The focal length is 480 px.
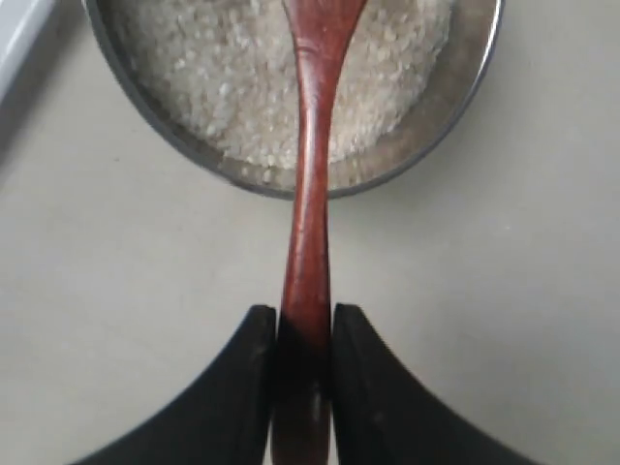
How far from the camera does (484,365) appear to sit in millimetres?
296

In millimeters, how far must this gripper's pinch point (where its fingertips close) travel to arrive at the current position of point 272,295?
123

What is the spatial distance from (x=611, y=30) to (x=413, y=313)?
19.6cm

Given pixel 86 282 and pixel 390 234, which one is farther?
pixel 390 234

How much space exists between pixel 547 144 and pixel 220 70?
200 millimetres

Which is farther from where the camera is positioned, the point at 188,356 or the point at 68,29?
the point at 188,356

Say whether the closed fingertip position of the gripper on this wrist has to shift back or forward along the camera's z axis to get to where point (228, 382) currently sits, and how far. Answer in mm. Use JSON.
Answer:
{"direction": "back", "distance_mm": 39}

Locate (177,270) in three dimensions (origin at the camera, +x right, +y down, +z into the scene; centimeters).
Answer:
(-6.1, 2.7, 22.3)

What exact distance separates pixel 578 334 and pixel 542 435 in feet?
0.24

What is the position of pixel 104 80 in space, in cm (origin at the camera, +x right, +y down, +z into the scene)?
(-8.4, -5.4, 19.7)

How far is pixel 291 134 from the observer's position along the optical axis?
0.18 m

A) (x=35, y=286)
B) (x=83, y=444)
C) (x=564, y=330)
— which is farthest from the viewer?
(x=564, y=330)

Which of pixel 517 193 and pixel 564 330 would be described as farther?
pixel 564 330

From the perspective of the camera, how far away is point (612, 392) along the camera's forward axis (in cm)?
33.7

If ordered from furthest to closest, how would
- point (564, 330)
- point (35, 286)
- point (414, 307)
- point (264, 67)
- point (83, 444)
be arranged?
1. point (564, 330)
2. point (414, 307)
3. point (83, 444)
4. point (35, 286)
5. point (264, 67)

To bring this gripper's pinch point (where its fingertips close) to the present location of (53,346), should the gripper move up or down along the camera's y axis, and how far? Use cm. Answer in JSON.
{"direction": "down", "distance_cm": 2.7}

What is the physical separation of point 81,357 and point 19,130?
10.3cm

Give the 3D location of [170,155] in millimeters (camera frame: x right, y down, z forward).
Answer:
(-61, -25, 211)

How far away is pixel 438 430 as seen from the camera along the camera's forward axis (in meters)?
0.07

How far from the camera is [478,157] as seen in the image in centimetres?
26.3

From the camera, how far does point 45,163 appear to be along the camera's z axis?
0.20 m

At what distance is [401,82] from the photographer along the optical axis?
7.53 inches

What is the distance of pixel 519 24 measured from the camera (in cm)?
25.3

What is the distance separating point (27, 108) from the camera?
0.19 m

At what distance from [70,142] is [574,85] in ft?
0.86

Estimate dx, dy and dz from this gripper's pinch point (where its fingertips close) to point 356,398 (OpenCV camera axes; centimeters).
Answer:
(0.9, -0.1, -4.0)
